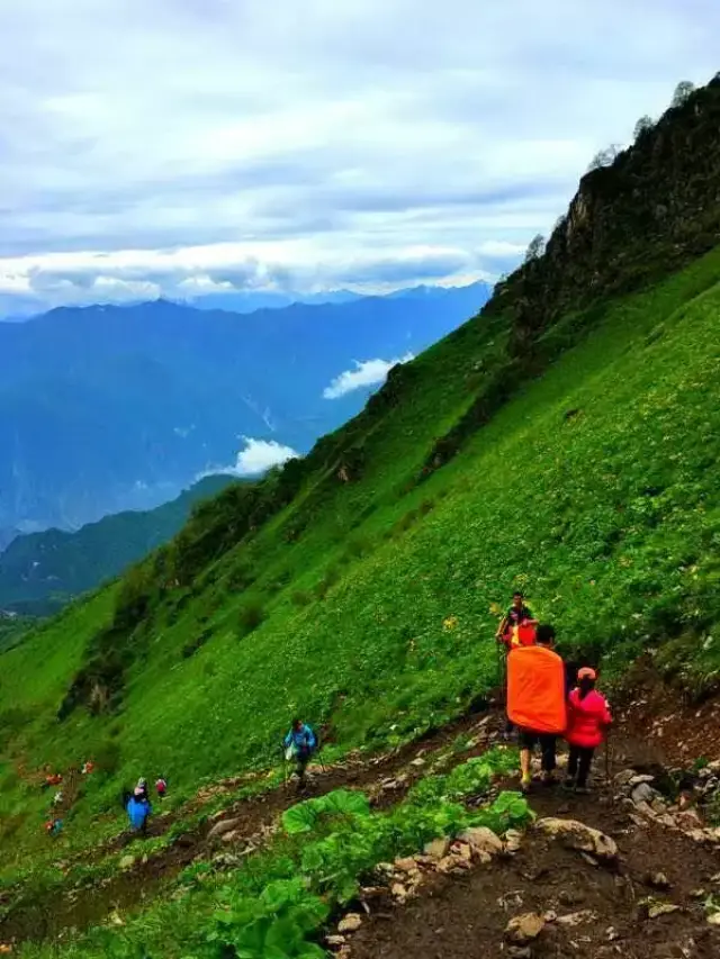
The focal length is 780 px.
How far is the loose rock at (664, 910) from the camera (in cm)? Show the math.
Edges: (647, 916), (679, 906)
True size ≈ 35.2 cm
Size in the image = √((679 - 647)² + (916 - 906)²) = 34 px
Distance from the camera = focal length · true size / size in the image = 780 · 35.2 / 34 = 807.5 cm
